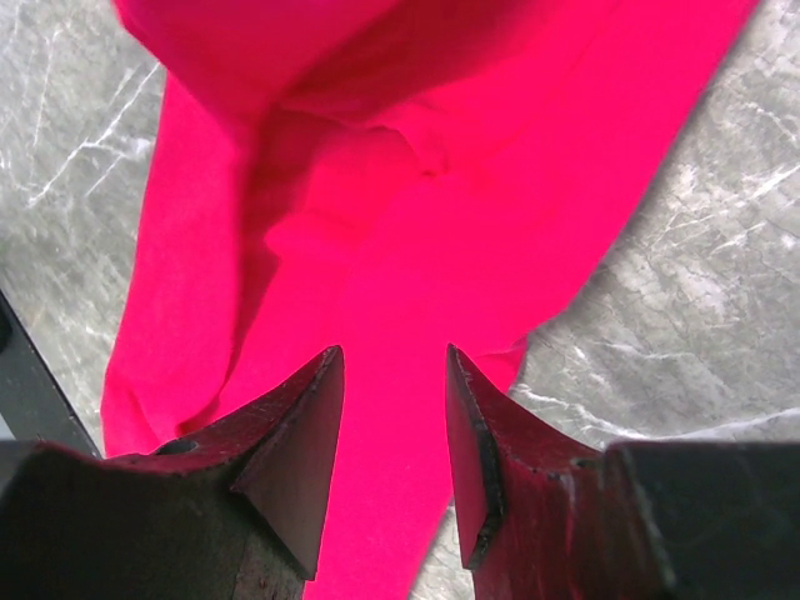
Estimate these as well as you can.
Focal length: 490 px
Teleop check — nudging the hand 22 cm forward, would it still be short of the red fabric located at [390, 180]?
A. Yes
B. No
B
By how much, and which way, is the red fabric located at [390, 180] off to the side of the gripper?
0.4 cm to the left
